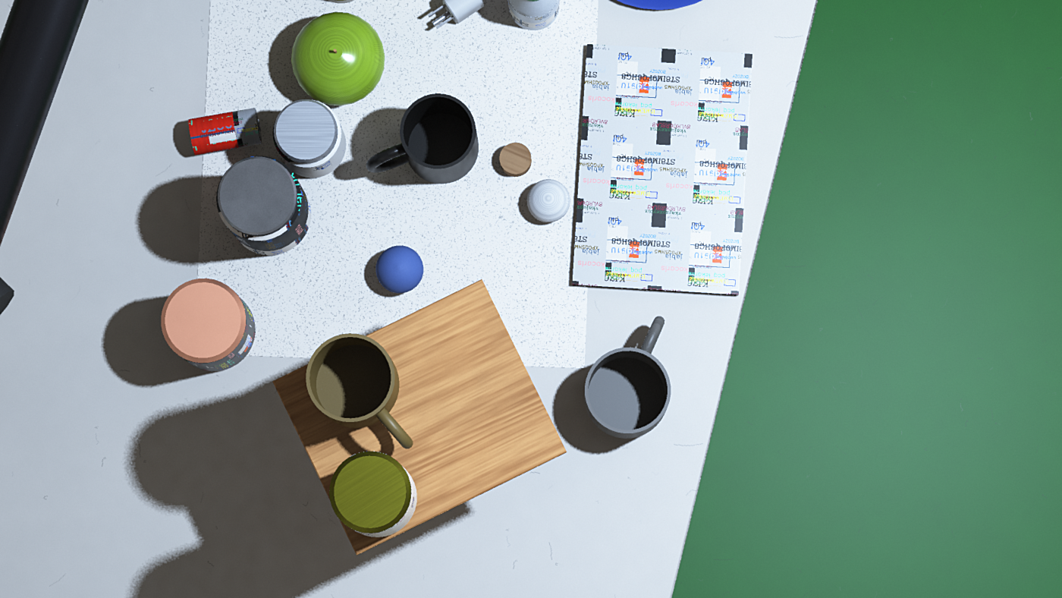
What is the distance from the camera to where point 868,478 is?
4132 mm

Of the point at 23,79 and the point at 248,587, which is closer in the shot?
the point at 23,79

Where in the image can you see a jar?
[309, 138]

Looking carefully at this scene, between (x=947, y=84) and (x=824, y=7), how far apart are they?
0.162 metres

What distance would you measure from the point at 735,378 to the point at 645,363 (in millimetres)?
799

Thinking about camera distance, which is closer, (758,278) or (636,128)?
(636,128)

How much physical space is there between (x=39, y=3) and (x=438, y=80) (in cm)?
61.1

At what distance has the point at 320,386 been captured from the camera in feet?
10.278

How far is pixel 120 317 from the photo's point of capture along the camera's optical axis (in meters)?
3.367

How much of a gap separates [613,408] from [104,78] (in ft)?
1.798

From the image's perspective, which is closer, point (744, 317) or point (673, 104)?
point (673, 104)

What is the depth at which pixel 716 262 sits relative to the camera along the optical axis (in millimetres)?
3355

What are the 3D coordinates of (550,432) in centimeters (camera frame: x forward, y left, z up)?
(313.2, -1.6, -11.2)

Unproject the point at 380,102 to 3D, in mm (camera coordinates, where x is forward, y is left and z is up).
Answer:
(3382, 136, 177)

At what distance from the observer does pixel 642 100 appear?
336.9 centimetres

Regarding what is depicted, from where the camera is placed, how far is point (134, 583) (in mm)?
3345

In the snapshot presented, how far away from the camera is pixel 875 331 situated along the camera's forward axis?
4.147 meters

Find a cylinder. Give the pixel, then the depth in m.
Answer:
[515,159], 3.355 m

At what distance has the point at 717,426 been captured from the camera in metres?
4.139
